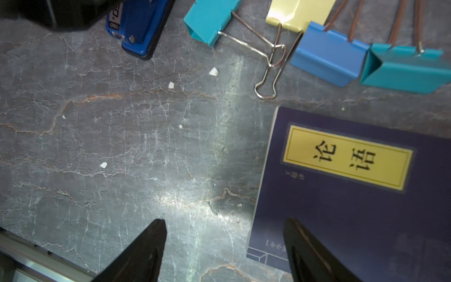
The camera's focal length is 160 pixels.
[request] Along the gripper's axis, how far is the book at pixel (x=341, y=219) ahead of the jaws?
[reply] For the fingertips to be even with the book at pixel (x=341, y=219), the arm must advance 2.7 cm.
[request] State whether the book at pixel (x=341, y=219) appears left or right of the gripper.
[reply] Aligning the TCP with the book at pixel (x=341, y=219) requires a shift to the right.
